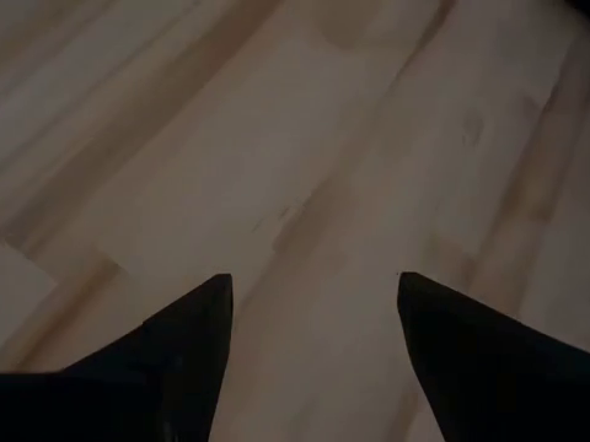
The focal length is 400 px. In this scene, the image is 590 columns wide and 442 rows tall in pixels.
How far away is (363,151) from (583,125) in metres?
0.258

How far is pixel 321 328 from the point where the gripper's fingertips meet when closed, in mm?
163

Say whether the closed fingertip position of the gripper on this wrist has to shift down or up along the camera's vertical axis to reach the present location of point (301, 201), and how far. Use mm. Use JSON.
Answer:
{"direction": "up", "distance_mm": 34}

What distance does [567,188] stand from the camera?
0.375 meters

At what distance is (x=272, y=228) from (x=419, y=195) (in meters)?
0.126

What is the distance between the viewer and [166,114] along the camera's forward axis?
27.4cm

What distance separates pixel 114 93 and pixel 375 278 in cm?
22.1

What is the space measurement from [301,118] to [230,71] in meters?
0.064

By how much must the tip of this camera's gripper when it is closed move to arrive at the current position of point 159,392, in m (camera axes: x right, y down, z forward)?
(-0.027, 0.006, -0.051)

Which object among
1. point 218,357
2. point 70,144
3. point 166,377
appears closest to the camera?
point 166,377

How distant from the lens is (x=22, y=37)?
0.847ft

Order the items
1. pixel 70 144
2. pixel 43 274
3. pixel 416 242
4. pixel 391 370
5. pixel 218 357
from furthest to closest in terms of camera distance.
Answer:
pixel 416 242, pixel 391 370, pixel 70 144, pixel 43 274, pixel 218 357

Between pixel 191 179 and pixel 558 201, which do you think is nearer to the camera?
pixel 191 179

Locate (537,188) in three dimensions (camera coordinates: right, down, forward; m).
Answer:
(0.218, -0.029, 0.362)

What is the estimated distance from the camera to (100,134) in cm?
25.6

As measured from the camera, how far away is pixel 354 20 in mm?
354

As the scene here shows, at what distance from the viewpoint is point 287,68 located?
31.6 cm

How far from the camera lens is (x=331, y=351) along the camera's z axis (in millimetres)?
261

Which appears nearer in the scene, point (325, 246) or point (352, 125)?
point (325, 246)

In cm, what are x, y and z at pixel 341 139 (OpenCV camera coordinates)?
(3.6, -6.4, 31.2)

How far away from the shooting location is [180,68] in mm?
287

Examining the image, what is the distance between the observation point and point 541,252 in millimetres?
342

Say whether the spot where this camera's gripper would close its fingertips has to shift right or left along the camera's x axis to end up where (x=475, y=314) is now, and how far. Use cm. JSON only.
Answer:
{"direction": "right", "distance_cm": 2.9}

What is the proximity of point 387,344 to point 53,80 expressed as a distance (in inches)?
11.25

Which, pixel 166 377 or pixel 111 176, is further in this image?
pixel 111 176

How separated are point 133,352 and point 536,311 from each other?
1.128 ft

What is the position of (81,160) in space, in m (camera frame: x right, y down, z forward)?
(-0.135, -0.039, 0.247)
